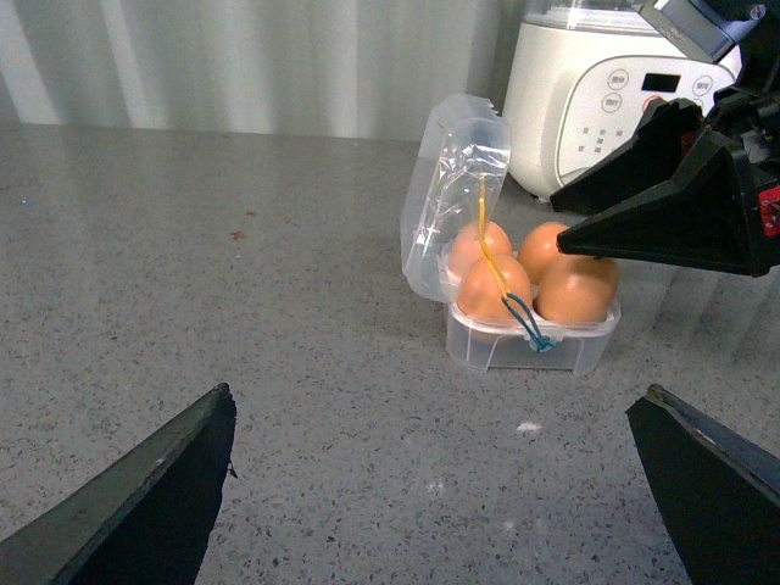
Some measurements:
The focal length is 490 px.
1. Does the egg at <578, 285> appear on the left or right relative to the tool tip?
Right
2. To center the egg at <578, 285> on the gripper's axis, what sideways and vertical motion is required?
Right: 94mm; down: 56mm
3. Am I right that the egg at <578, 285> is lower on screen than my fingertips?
No
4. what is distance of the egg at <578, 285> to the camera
263mm
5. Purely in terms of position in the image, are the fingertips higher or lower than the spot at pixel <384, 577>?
Higher
